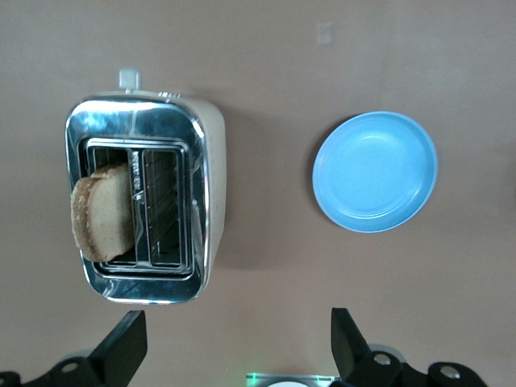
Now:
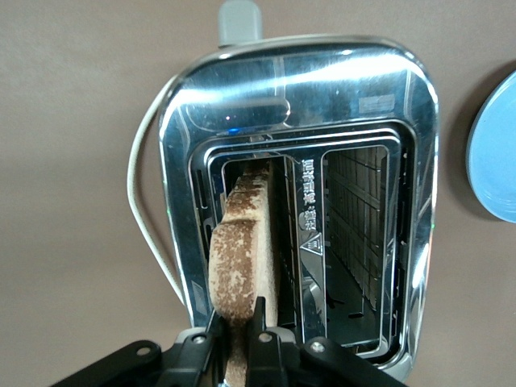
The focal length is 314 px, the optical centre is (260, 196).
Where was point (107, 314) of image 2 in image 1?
[62, 245]
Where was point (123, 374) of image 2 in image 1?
on the gripper
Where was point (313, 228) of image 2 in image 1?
[138, 187]
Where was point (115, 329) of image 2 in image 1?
[66, 257]
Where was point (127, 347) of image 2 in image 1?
on the gripper
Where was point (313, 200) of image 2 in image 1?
[138, 172]
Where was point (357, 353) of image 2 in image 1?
[166, 268]
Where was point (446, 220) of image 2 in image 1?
[306, 223]
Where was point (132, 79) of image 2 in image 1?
[97, 93]
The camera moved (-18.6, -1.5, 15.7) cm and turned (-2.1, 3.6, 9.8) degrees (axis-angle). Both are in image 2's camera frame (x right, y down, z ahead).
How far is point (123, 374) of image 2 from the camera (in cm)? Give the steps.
Match in image 1: it moves with the camera, so can't triangulate
Depth by eye ≈ 9.8 cm
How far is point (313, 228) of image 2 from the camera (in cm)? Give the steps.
Match in image 1: (138, 187)
Lens distortion: small
With the camera's turn undone = (138, 187) rotated by (2.1, -3.6, -9.8) degrees = (114, 198)
Parallax in x = 114 − 313 = -199 px
Pixels from centre = 114 − 260 = -146 px
Depth = (focal length × move right − pixels from centre × move ahead) ÷ parallax = (314 × (-18.6) − (-146) × 15.7) ÷ (-199) = (-5840.4 − (-2292.2)) ÷ (-199) = -3548.2 ÷ (-199) = 17.8 cm
